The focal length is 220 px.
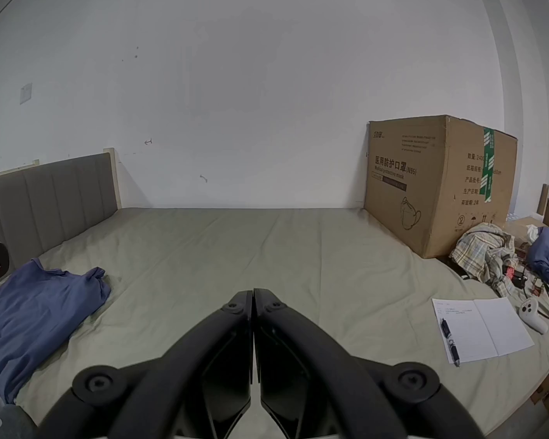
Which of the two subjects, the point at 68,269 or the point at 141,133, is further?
the point at 141,133

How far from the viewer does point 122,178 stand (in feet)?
3.786

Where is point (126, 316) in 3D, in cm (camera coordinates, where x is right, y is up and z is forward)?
(-33.9, -23.9, 41.4)

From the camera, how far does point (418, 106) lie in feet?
3.362

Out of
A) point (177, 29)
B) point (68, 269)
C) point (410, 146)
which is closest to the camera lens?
point (68, 269)

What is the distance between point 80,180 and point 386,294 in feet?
4.399

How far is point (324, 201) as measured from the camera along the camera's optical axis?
4.067 ft

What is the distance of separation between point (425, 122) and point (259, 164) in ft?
2.718

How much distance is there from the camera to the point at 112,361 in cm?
29.1

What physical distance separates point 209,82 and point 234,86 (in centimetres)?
14.2

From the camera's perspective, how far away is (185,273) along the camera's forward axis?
0.613 metres

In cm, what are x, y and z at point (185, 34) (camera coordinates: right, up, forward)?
(-48.2, 102.4, 86.8)

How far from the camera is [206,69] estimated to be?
0.959 metres

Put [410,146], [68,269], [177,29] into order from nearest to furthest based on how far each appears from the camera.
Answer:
1. [68,269]
2. [410,146]
3. [177,29]

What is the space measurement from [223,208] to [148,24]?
4.111ft

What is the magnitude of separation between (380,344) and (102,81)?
180.2 centimetres

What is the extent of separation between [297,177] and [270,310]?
44.90 inches

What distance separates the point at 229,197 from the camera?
1217mm

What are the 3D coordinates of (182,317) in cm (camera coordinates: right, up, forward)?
(-20.4, -22.9, 44.5)

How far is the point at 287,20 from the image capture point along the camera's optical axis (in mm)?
862

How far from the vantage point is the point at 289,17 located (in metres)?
0.855

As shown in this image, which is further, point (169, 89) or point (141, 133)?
point (141, 133)
